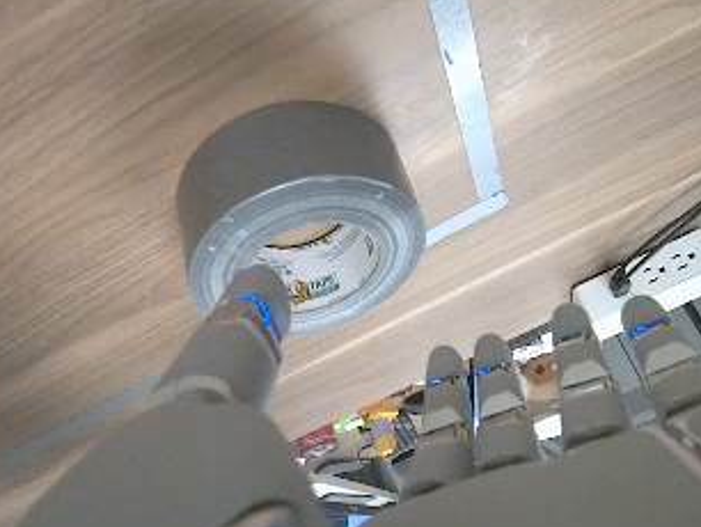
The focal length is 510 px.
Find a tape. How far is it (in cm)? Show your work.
Position in the image: (301, 214)
Endpoints: (182, 234), (415, 200)
Apparent size = √((415 - 182)² + (234 - 200)²) = 235 px
True size ≈ 12.2 cm
Depth = focal length × true size / apparent size = 510 × 12.2 / 235 = 26.5 cm
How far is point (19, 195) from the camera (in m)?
0.254
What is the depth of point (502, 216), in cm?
40.3
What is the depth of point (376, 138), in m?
0.277
